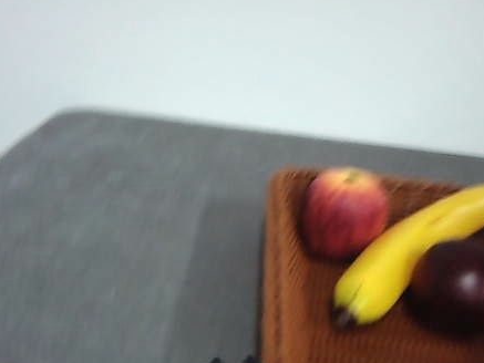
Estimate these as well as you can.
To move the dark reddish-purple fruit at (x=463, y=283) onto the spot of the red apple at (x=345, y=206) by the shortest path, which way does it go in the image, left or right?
Left.
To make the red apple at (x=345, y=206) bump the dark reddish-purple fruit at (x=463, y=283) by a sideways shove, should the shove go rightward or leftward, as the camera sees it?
Rightward.
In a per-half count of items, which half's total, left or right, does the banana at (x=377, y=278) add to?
Right.
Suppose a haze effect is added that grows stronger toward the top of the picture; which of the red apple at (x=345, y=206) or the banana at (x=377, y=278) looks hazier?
The red apple.
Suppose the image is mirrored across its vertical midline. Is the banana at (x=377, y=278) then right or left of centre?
Left.
